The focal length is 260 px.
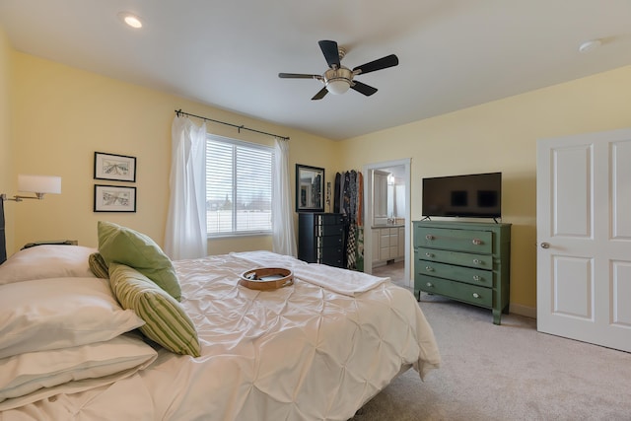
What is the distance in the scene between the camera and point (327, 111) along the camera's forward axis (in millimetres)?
3734

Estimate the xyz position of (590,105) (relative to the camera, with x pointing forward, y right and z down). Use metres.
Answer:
(2.74, 2.86, -1.10)

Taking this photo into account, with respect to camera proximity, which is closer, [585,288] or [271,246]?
[585,288]

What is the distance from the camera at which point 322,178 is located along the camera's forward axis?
16.6 ft

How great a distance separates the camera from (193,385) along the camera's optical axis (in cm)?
82

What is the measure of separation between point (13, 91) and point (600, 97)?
565 centimetres

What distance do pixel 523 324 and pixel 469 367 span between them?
4.31ft

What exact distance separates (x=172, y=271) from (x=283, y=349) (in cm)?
79

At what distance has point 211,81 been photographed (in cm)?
289

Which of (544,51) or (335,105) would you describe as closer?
(544,51)

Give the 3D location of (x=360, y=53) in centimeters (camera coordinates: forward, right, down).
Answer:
(237, 40, -141)

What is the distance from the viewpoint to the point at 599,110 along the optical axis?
8.84 ft

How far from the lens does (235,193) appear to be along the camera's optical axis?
12.9 ft

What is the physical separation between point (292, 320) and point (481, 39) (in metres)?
2.60

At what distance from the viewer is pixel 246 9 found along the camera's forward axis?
6.09ft

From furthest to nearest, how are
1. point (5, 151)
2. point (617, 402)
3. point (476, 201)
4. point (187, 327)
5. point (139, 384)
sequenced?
point (476, 201) > point (5, 151) > point (617, 402) > point (187, 327) > point (139, 384)

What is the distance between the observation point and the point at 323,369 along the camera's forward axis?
1122mm

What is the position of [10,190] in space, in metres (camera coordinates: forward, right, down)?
(2.32, -2.69, -0.17)

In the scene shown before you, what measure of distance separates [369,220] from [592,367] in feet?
10.7

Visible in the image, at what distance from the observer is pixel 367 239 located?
16.2 ft

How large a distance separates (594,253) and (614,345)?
2.63ft

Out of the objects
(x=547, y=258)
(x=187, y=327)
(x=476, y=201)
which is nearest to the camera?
(x=187, y=327)

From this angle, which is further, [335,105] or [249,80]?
[335,105]
